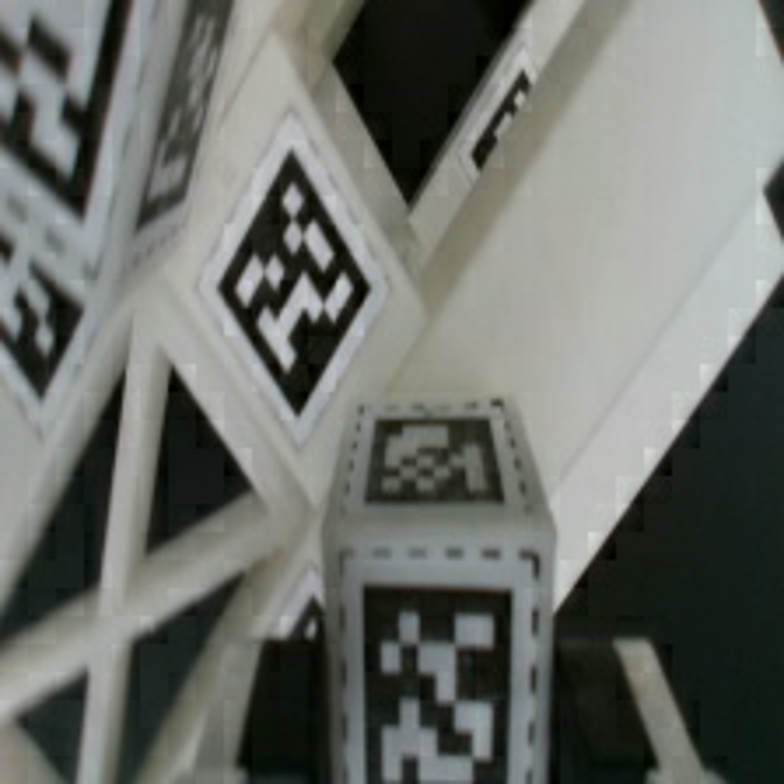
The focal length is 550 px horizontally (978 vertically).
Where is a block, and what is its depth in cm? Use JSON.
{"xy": [439, 579], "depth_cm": 6.9}
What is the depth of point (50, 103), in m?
0.068
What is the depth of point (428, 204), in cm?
17.6
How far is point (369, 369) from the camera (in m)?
0.107
